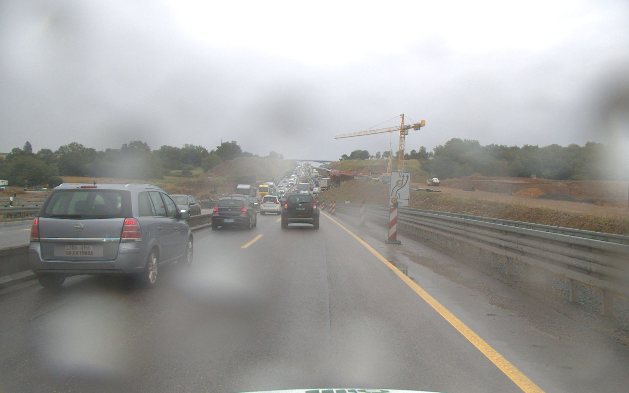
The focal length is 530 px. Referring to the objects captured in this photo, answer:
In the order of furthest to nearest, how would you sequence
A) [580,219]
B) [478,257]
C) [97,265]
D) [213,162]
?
[580,219]
[213,162]
[478,257]
[97,265]

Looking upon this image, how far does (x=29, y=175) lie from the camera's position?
283 inches

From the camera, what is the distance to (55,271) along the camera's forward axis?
23.3ft

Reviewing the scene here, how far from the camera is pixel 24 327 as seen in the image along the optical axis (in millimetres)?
6869

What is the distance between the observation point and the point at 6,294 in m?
7.40

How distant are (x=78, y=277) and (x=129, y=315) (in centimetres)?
84

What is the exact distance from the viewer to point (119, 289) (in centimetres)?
726

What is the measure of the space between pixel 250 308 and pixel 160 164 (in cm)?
238

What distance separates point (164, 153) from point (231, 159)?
1507 cm

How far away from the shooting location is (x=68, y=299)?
278 inches

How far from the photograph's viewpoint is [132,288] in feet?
23.8

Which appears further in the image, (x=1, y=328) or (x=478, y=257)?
(x=478, y=257)

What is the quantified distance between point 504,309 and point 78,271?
230 inches

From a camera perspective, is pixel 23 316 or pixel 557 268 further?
pixel 557 268

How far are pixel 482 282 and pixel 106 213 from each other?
259 inches

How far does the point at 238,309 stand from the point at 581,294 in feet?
19.3

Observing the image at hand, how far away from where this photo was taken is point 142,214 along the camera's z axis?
742cm

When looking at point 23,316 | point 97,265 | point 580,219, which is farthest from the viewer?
point 580,219

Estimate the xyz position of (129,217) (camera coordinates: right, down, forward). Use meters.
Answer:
(-2.64, 0.33, 7.34)

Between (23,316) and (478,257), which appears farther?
(478,257)

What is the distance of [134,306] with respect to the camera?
23.6 feet

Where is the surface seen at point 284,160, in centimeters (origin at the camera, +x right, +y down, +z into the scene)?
(-158, -141, 2399)

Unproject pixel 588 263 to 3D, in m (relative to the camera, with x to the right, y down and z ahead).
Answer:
(3.94, 0.98, 7.77)
